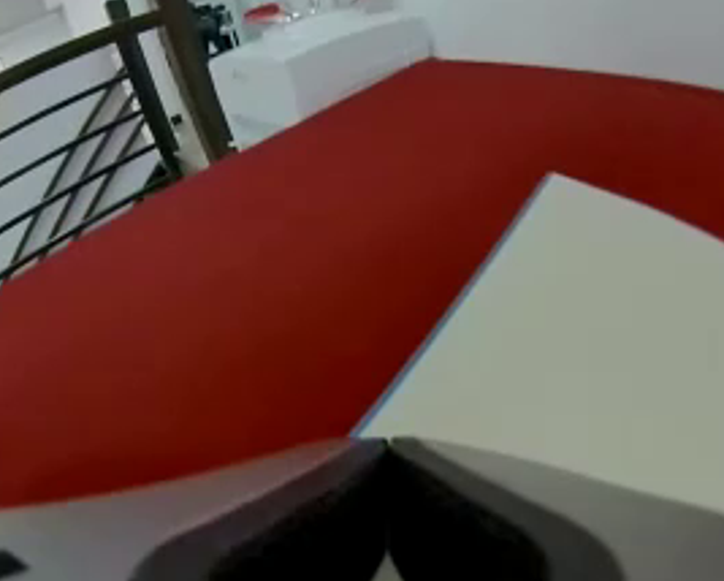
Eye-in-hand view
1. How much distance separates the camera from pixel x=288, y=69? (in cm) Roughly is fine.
Depth: 49 centimetres.
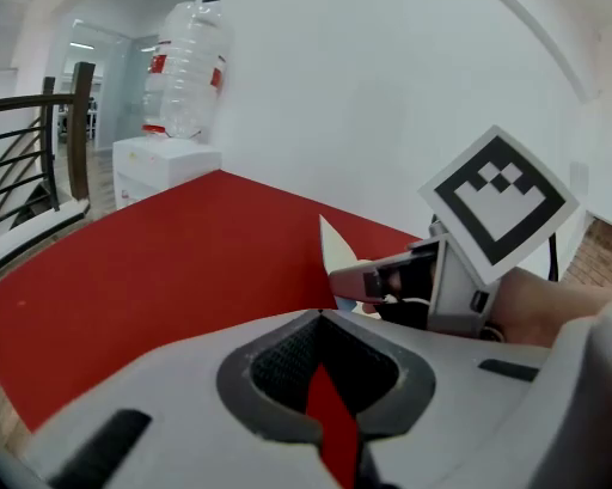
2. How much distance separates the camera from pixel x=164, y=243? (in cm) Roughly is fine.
Depth: 28 centimetres.
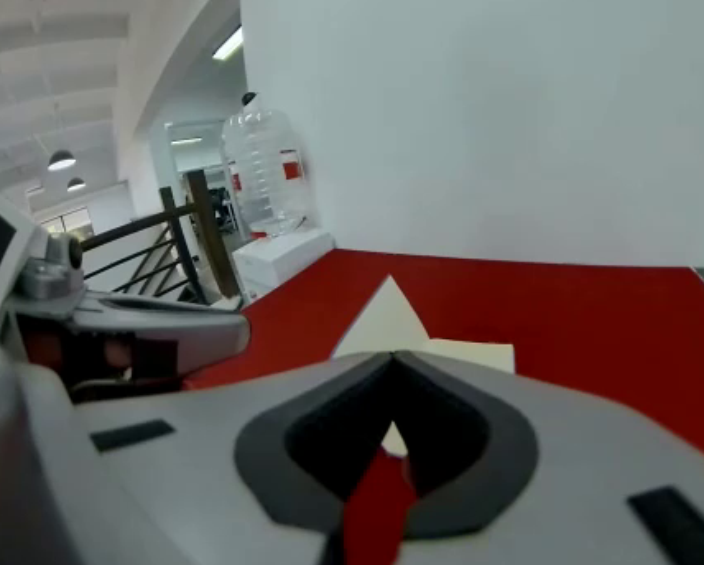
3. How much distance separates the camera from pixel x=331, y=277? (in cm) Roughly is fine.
Depth: 79 centimetres.
